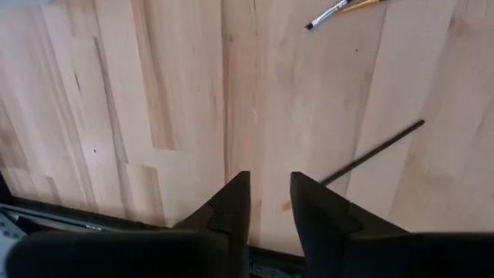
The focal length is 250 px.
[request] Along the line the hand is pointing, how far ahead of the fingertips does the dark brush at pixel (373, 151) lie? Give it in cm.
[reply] I'd say 13.1 centimetres.
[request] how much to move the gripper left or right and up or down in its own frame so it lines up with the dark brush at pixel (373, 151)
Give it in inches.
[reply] Move the gripper 4.4 inches to the right and 1.5 inches down.
